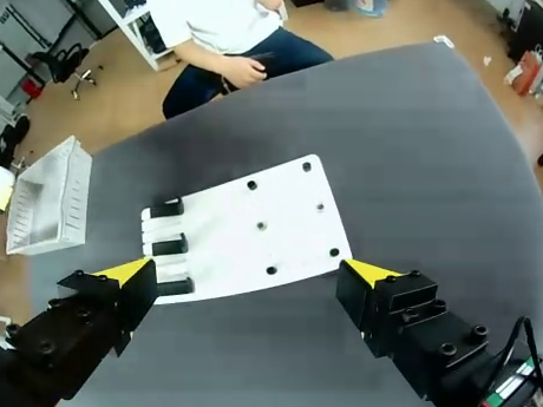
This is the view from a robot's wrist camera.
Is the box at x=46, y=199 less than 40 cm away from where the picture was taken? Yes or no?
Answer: No.
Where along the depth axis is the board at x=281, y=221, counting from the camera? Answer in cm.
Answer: 32.9 cm.
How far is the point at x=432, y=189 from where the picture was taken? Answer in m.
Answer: 0.296 m.
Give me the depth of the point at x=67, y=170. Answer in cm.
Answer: 38.6 cm.
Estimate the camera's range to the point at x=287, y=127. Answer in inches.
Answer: 14.9 in.
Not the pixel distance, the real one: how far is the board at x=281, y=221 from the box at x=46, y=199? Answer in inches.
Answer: 26.2 in.
